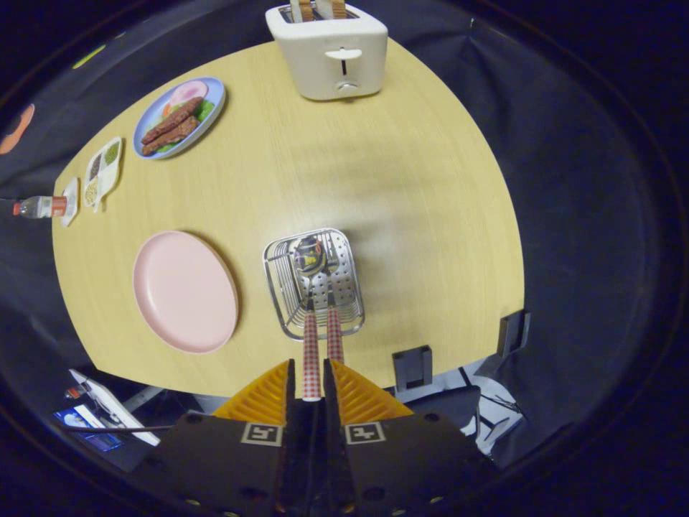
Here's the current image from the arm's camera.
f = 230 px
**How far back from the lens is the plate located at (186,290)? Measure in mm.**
286

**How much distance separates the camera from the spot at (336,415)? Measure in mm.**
73

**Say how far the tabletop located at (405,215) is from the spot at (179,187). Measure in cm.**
33.6

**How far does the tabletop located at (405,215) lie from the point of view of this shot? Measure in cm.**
28.1

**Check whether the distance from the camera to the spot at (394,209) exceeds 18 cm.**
yes

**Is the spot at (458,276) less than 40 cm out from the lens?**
yes

